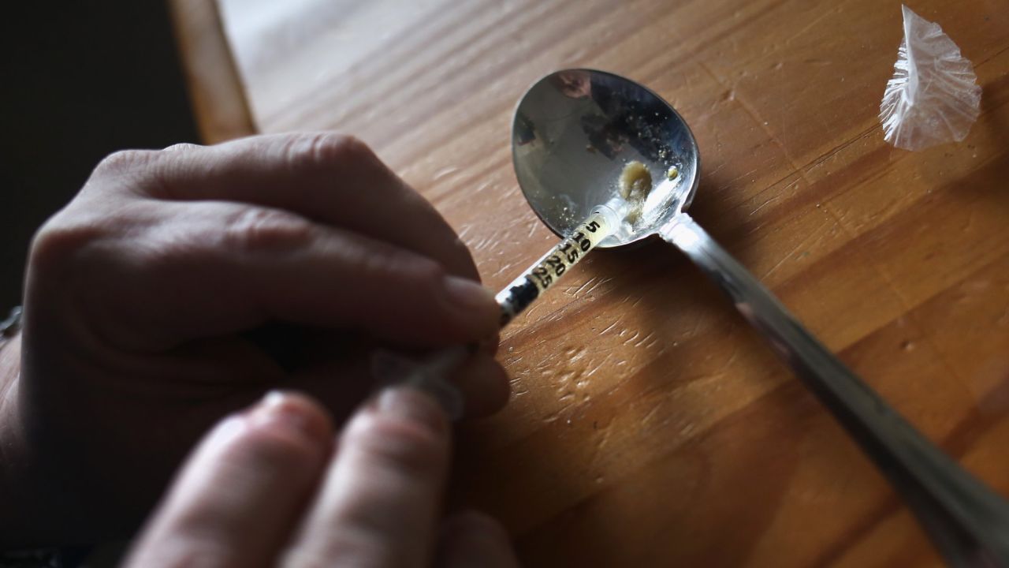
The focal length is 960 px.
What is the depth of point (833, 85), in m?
0.239
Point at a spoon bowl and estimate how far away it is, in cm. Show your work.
Pixel: (598, 147)
Endpoints: (514, 121), (695, 182)
Size in the image = √((695 - 514)² + (182 - 121)²) = 191 px
True size ≈ 4.9 cm
Distance = focal length × true size / size in the image = 960 × 4.9 / 191 = 24.6 cm
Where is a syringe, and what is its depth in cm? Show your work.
Pixel: (508, 306)
Endpoints: (379, 383), (626, 205)
Size in the image = √((626 - 379)² + (383 - 205)²) = 304 px
True size ≈ 6.7 cm
Distance = focal length × true size / size in the image = 960 × 6.7 / 304 = 21.2 cm
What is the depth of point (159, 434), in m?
0.196
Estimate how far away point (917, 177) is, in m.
0.219
